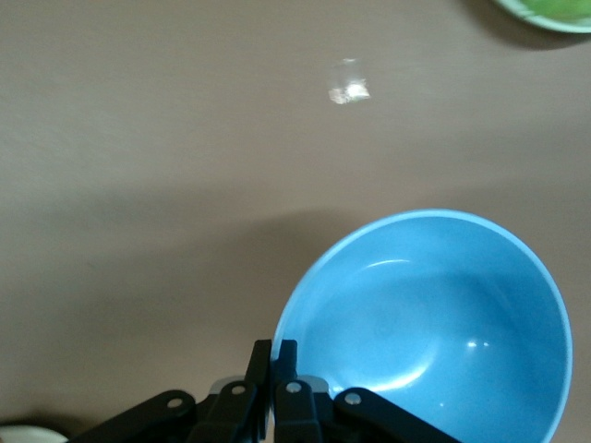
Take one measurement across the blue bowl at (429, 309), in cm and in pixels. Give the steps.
Actual size ≈ 11.7 cm
Edge pixels: (307, 272), (571, 364)
Apparent size = √((571 - 307)² + (364 - 272)²) = 280 px
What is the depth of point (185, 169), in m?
0.276
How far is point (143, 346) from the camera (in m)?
0.310
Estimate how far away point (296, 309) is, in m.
0.166
